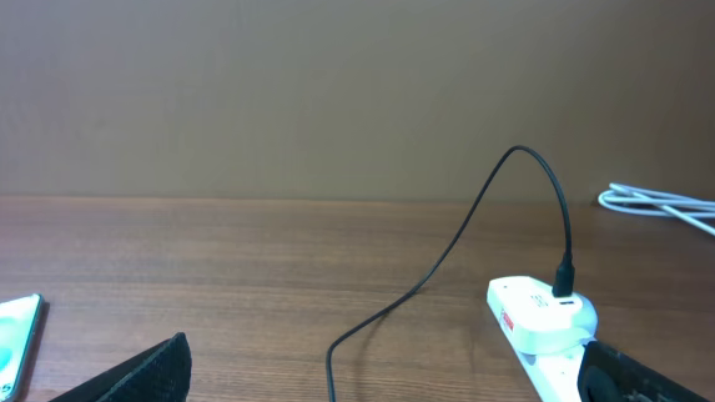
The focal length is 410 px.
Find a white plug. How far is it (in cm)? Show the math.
Pixel: (548, 325)
Edges: (524, 367), (595, 327)
Apparent size = sqrt((595 - 524)^2 + (367 - 327)^2) = 81 px
True size: about 6.3 cm
Depth = focal length * true size / apparent size = 410 * 6.3 / 81 = 31.9 cm
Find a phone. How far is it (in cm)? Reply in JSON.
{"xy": [13, 313], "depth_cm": 37.7}
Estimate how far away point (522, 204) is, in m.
0.623
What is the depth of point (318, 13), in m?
0.526
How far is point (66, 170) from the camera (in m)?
0.635
